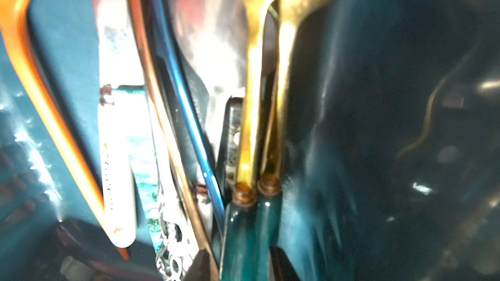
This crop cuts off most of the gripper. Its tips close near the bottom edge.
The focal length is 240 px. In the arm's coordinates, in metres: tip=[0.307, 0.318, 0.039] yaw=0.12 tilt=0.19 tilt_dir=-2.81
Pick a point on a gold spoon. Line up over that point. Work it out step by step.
Gold spoon: pixel (234, 269)
Going straight down, the gripper lands at: (239, 264)
Error right in the image ≈ -0.001 m
Error up in the image ≈ 0.001 m
Image right, in the arm's axes = (cos(yaw), sin(yaw)) = (cos(0.12), sin(0.12)) = (0.993, 0.120)
Image up, in the arm's axes = (-sin(yaw), cos(yaw)) = (-0.120, 0.993)
Move = error right * image right + error up * image up = -0.001 * (0.993, 0.120) + 0.001 * (-0.120, 0.993) = (-0.001, 0.001) m
Goal = tip + move = (0.307, 0.318) + (-0.001, 0.001) = (0.306, 0.319) m
Distance to move = sqrt((-0.001)^2 + 0.001^2) = 0.001 m
Lined up before moving (within 0.02 m)? 0.001 < 0.02, so yes
